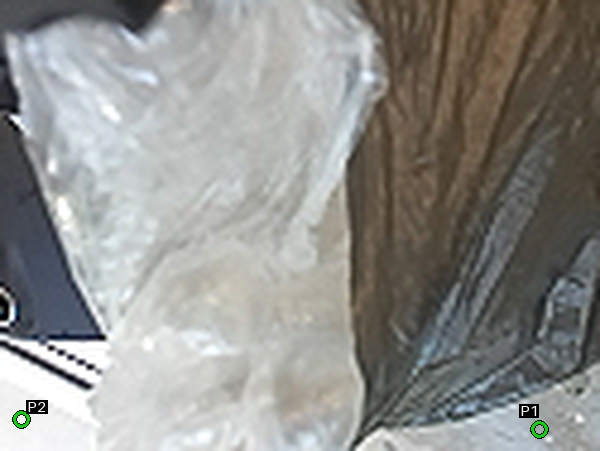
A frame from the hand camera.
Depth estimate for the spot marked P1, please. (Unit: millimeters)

692

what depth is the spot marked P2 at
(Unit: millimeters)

1020

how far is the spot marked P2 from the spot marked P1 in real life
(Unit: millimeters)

1104

